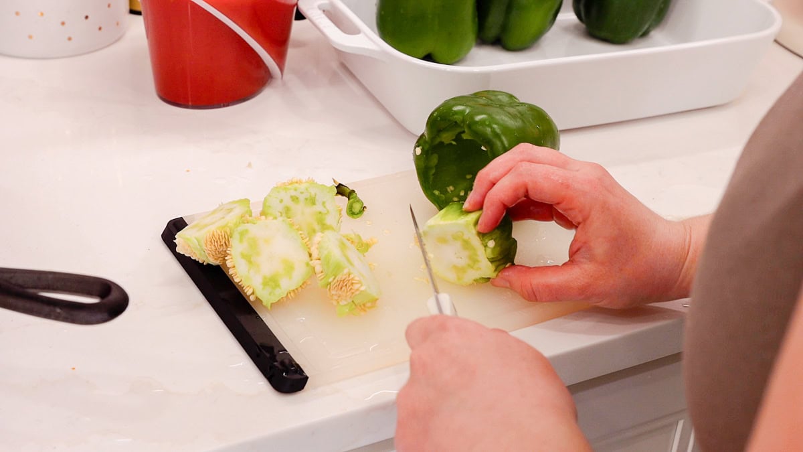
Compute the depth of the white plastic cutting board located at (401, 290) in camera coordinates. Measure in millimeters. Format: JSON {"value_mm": 914}
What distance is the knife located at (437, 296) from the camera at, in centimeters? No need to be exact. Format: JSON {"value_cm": 82}
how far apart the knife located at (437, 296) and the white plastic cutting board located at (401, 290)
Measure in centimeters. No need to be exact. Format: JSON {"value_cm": 10}
